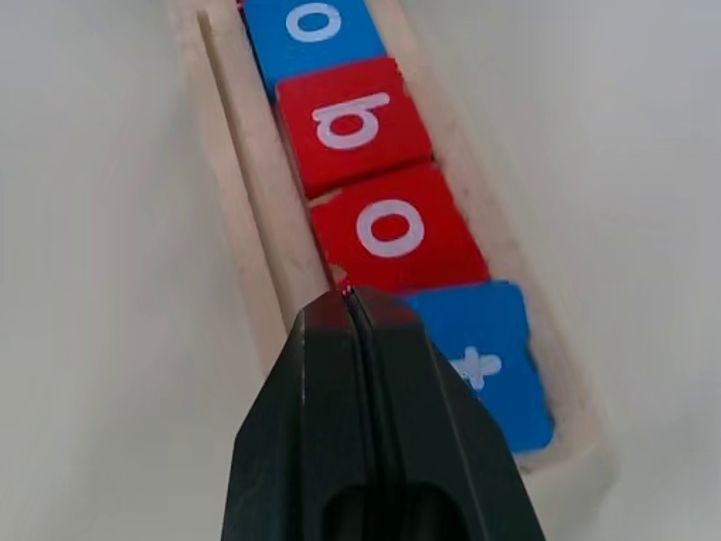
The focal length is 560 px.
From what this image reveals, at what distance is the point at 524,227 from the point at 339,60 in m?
0.061

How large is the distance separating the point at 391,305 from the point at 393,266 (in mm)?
36

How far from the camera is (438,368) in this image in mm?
70

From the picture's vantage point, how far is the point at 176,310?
128 mm

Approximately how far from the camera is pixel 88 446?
0.122m

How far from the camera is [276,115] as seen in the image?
136 mm

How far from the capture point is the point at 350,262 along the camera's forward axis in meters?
0.118

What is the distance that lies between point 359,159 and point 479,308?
43 mm

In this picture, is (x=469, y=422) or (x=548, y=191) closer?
(x=469, y=422)

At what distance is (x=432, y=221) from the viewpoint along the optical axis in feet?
0.399

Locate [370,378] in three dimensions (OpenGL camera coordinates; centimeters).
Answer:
(0.1, -1.3, -6.8)

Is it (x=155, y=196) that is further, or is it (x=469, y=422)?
(x=155, y=196)

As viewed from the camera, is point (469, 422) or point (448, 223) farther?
point (448, 223)

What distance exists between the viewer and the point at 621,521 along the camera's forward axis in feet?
0.365

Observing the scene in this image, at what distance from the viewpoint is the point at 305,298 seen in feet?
0.394

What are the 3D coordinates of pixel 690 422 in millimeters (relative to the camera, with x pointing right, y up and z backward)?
(66, -31, -118)

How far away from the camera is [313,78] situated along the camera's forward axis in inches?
5.34

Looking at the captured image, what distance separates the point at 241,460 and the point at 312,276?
2.45 inches

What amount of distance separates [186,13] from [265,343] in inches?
3.87

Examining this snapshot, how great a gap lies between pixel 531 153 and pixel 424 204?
34mm

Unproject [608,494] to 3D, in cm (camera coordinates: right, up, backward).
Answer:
(4.8, -4.4, -11.2)
